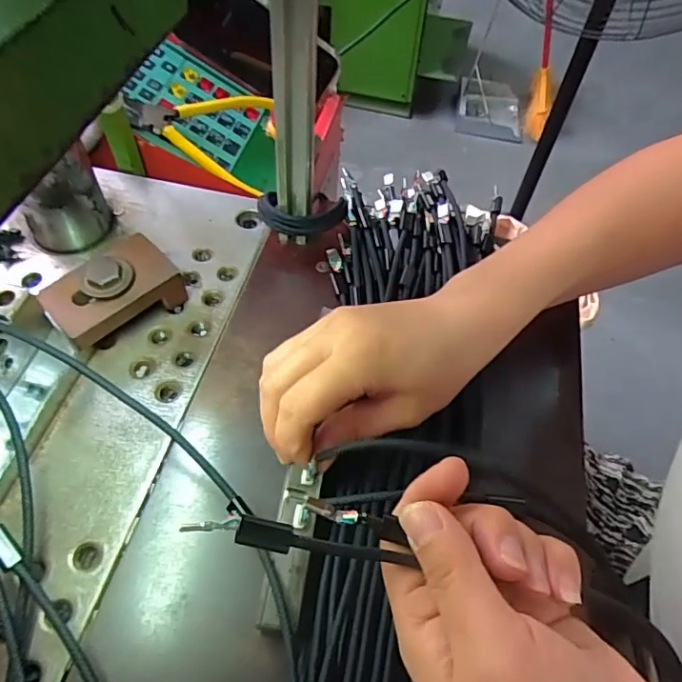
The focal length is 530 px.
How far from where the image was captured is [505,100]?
2123 mm

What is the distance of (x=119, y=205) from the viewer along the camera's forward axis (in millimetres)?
406

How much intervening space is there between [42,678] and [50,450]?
0.11m

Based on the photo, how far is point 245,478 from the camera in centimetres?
28.9

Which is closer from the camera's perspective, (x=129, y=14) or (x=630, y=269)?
(x=129, y=14)

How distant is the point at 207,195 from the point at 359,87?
1.73 meters

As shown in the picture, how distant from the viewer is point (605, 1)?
0.97 m

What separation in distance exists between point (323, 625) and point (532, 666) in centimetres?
10.7

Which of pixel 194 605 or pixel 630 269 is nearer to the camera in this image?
pixel 194 605

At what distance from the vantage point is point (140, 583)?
10.15 inches

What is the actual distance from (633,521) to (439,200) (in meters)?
0.31

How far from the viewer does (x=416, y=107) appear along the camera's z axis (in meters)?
2.04

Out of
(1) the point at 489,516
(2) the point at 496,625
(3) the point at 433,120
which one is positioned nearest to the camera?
(2) the point at 496,625

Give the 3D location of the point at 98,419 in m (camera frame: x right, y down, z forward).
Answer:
(-0.138, 0.045, 0.305)

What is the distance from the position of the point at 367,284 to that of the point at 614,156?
211.9cm

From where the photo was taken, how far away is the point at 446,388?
26.3 centimetres

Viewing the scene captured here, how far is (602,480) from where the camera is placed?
476 millimetres

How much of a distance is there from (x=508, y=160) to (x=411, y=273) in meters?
1.73

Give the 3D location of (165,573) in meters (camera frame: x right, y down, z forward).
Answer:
(-0.085, 0.113, 0.260)

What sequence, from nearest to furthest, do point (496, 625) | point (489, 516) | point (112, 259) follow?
point (496, 625)
point (489, 516)
point (112, 259)

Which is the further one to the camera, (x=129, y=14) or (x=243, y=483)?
(x=243, y=483)

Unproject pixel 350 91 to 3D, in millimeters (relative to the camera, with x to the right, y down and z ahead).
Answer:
(33, -922, 1978)

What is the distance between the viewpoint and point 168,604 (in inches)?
9.93
